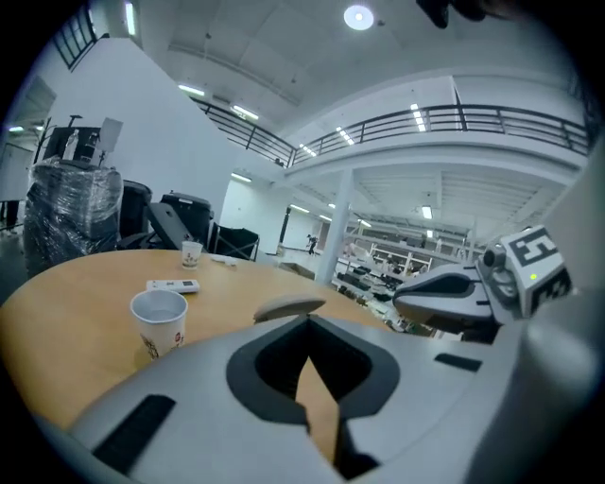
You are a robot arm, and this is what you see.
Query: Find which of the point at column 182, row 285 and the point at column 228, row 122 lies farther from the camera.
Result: The point at column 228, row 122.
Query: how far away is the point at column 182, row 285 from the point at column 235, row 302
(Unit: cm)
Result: 14 cm.
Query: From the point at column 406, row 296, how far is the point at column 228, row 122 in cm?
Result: 521 cm.
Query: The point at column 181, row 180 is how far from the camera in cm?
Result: 156 cm.
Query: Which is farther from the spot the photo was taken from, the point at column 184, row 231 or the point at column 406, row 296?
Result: The point at column 184, row 231.
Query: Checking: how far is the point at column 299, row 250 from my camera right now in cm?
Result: 605 cm.
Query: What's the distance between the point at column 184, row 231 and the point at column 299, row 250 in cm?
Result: 525 cm.
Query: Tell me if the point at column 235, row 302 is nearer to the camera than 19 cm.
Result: No.
